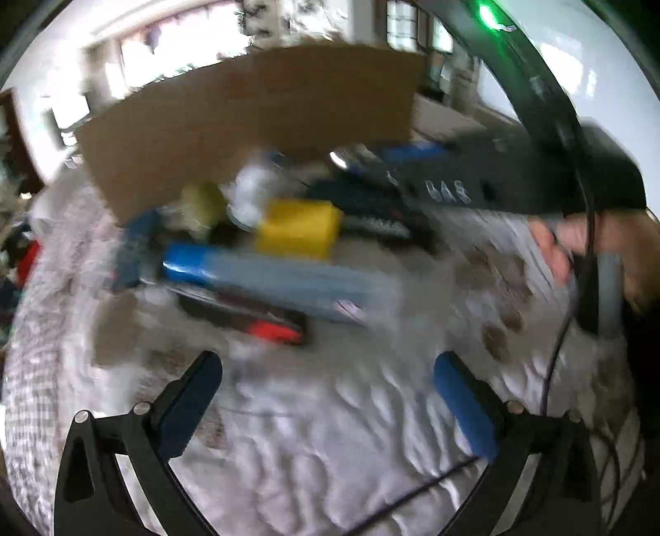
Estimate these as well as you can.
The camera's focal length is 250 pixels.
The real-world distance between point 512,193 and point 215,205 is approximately 0.156 m.
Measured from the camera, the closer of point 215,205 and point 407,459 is point 407,459.
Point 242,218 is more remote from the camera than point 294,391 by 0.032 m.
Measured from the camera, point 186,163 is 0.178 m away.
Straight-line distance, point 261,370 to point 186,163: 0.182 m.
